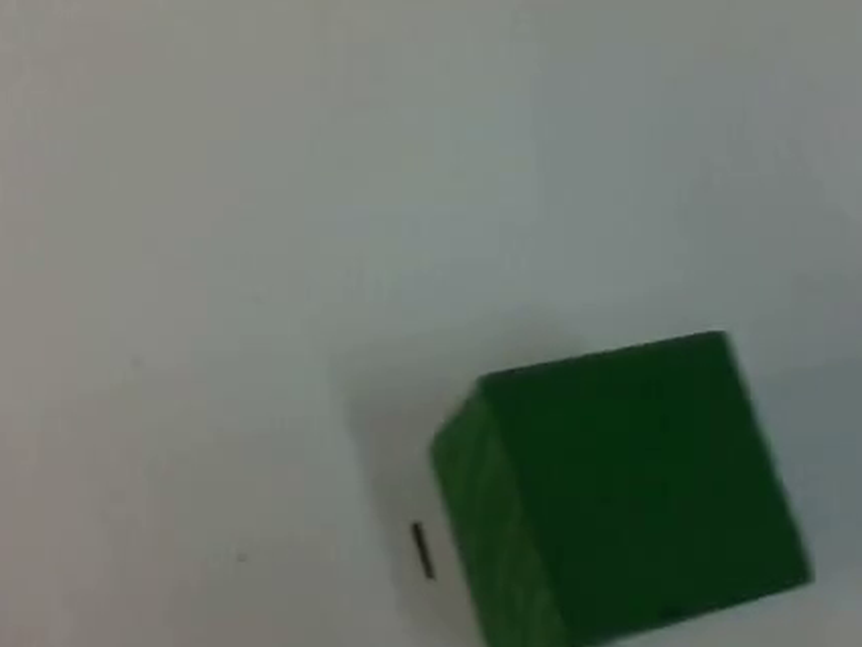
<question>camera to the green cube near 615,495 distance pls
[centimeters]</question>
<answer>Approximately 21.4 centimeters</answer>
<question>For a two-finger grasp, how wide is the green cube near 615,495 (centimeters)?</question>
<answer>Approximately 6.4 centimeters</answer>
